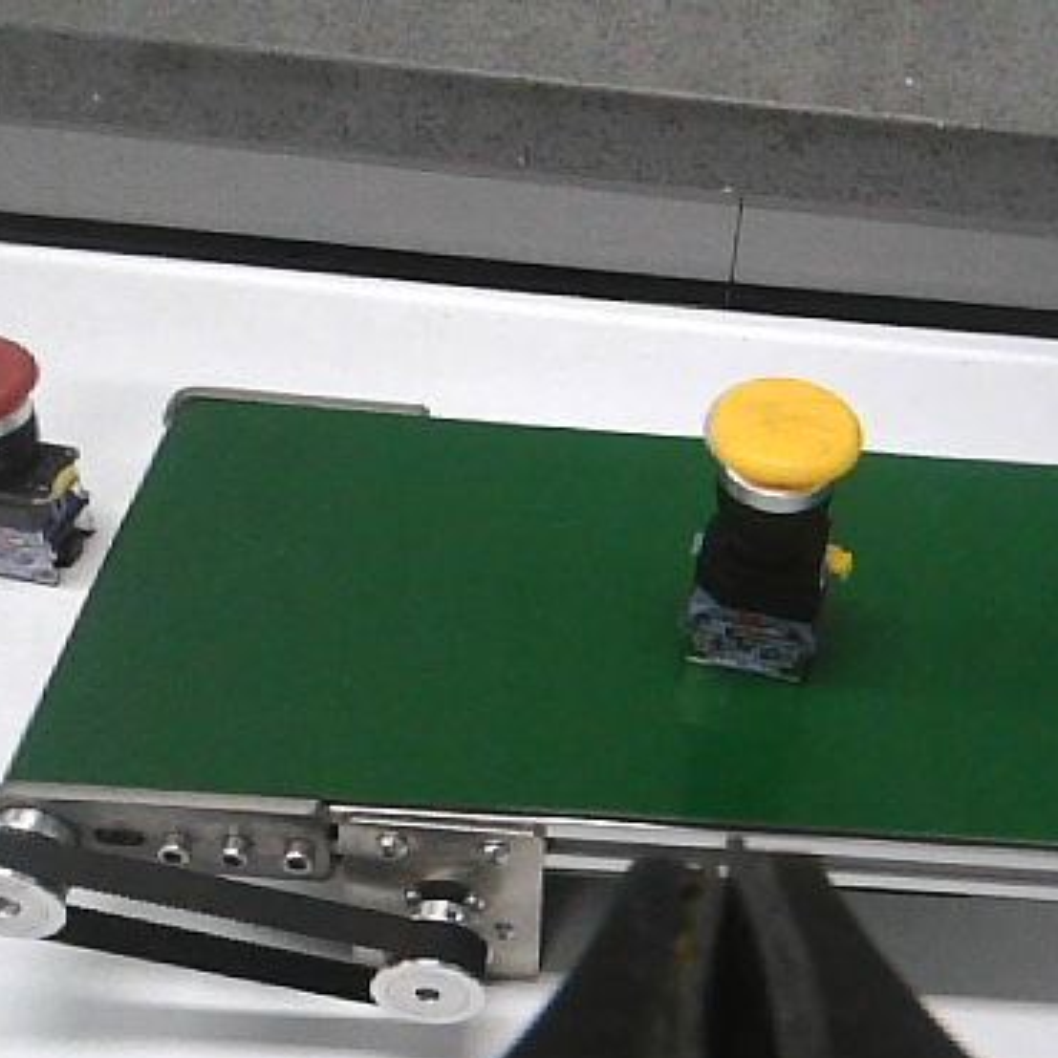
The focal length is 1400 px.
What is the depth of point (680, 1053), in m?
0.084
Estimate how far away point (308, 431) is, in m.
0.423
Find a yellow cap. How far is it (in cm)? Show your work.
Location: (781, 431)
Edges: (706, 435), (861, 435)
Size in pixels = 861 - 706 = 155 px
Physical size ~ 3.6 cm
Distance = focal length * physical size / size in pixels = 1400 * 3.6 / 155 = 32.5 cm
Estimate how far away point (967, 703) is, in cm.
37.3
